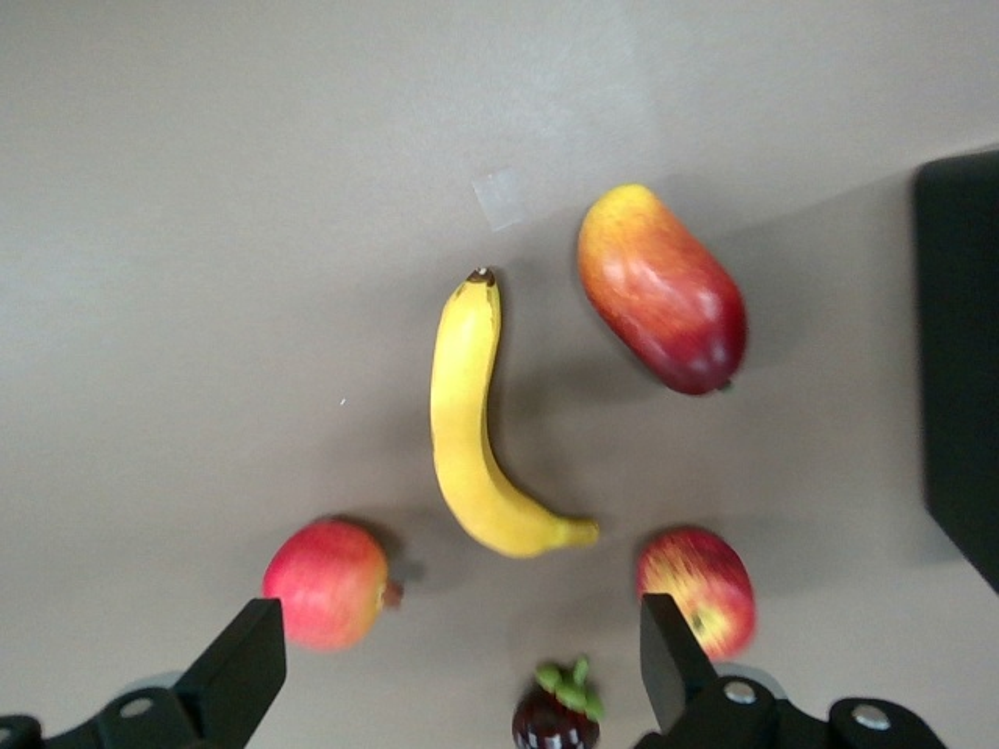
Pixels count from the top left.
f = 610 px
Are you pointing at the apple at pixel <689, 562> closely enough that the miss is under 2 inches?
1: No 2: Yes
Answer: 1
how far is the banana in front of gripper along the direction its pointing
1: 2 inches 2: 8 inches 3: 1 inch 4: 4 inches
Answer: 2
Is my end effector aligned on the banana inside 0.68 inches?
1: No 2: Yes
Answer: 1
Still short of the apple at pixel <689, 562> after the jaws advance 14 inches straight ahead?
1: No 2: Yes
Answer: 1
